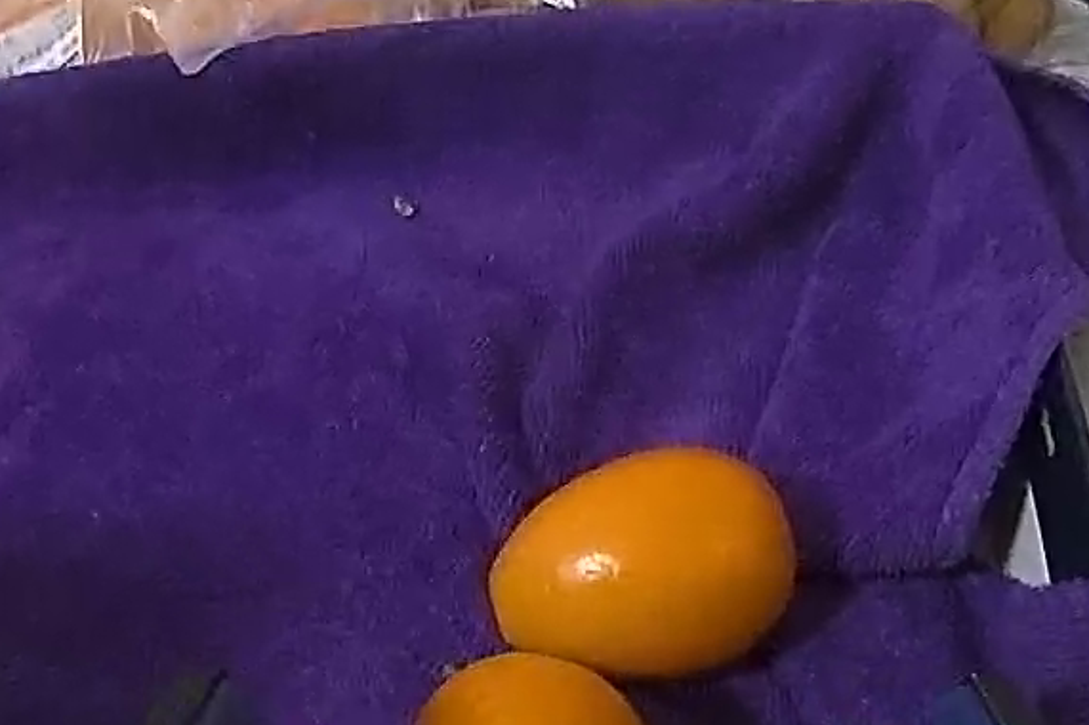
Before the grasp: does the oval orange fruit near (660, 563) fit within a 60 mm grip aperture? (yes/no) yes
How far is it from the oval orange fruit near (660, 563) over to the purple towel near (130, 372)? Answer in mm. They're about 133 mm apart.
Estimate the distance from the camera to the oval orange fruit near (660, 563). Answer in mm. Looks like 150 mm.
